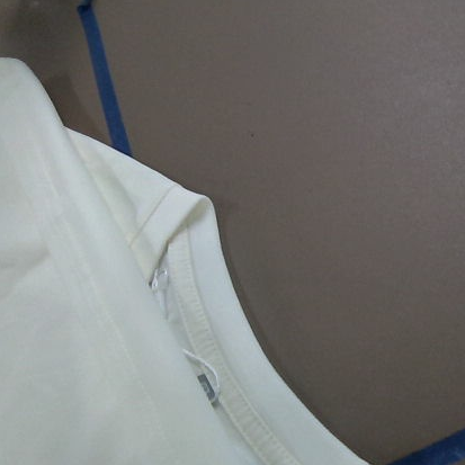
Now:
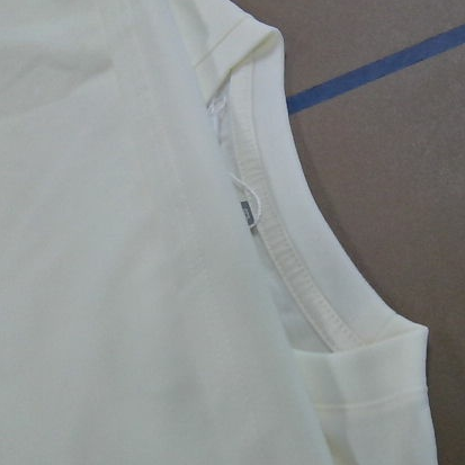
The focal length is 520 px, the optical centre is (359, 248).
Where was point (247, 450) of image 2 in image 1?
out of view
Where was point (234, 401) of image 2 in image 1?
out of view
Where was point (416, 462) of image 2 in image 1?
out of view
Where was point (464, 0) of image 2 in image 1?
out of view
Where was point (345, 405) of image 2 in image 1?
out of view
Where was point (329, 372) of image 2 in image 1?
out of view
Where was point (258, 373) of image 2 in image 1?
out of view
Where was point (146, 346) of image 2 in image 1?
out of view
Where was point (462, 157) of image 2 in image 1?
out of view
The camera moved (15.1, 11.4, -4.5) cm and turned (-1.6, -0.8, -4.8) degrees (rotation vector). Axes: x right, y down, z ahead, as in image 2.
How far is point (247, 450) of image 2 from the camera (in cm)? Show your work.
Same point in image 1: out of view, so can't triangulate
Depth ≈ 19.6 cm
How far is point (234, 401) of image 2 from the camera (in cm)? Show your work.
Same point in image 1: out of view, so can't triangulate
Depth ≈ 20.4 cm
